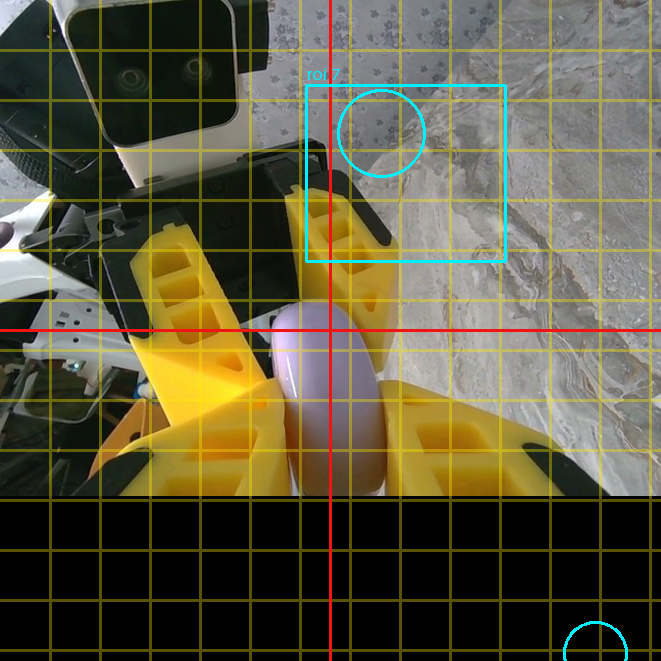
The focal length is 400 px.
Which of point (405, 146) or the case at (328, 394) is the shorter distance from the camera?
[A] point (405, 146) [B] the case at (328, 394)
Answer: [B]
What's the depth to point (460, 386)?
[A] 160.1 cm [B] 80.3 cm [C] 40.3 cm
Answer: [C]
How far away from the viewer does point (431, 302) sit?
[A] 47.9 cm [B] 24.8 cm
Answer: [A]
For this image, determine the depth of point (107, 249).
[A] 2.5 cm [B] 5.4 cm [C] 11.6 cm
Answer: [C]
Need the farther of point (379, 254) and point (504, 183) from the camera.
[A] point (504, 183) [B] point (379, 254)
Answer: [A]
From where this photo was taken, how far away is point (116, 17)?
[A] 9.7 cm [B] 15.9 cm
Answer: [A]
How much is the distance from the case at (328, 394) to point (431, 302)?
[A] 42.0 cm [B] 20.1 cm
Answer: [A]
